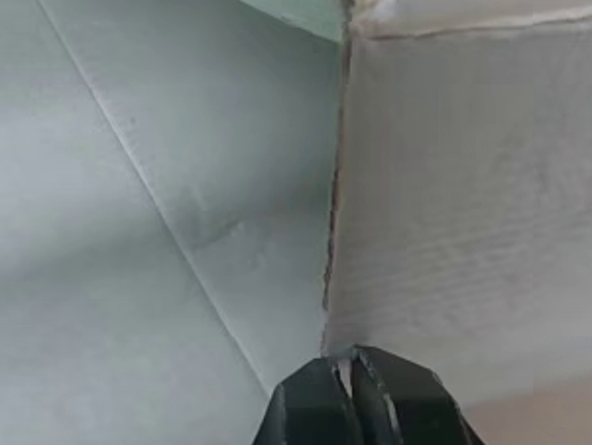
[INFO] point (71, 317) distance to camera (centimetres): 14
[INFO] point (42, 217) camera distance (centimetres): 15
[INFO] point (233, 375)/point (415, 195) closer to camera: point (415, 195)
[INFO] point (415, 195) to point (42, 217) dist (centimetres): 9
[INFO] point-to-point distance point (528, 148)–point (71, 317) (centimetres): 9
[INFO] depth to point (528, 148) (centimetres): 8
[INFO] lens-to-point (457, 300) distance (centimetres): 10
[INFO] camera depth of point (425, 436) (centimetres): 7
